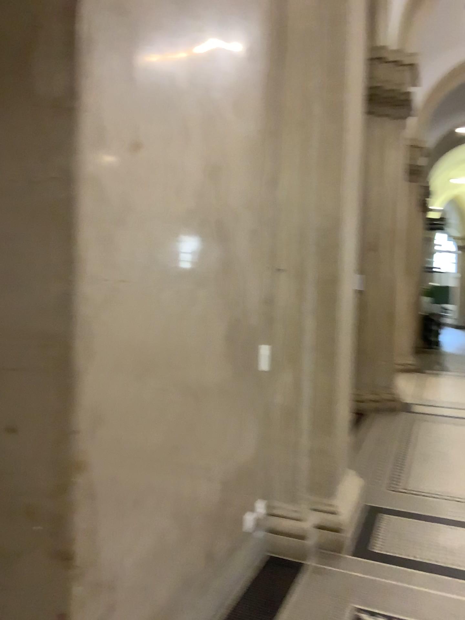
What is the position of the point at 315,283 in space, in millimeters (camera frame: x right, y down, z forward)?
(490, -149, 3127)

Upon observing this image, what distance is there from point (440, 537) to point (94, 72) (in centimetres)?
332

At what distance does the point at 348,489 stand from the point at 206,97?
96.3 inches

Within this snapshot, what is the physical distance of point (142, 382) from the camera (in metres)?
1.74

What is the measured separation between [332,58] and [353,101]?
0.28 m

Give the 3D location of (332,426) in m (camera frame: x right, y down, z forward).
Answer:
(0.60, 0.73, 3.19)

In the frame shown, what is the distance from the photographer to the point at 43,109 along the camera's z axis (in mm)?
1433

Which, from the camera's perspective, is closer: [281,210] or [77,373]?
[77,373]

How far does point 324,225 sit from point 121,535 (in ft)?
6.98

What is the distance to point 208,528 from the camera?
7.48 ft

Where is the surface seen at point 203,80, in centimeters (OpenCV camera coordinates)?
(-12, -91, 207)

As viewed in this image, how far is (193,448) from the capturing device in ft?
6.95

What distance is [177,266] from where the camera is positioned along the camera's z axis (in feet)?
6.30

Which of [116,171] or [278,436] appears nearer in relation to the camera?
[116,171]

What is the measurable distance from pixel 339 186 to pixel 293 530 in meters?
2.06

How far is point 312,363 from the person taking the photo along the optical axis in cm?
313

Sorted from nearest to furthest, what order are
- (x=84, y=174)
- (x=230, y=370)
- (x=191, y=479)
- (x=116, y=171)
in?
(x=84, y=174)
(x=116, y=171)
(x=191, y=479)
(x=230, y=370)

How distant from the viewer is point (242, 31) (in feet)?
7.95

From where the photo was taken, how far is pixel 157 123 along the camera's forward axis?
1.76 m

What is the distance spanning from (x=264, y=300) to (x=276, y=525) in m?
1.32

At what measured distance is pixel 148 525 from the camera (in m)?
1.80

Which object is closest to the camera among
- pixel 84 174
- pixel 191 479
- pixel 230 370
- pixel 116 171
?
pixel 84 174

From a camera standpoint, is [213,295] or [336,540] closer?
[213,295]
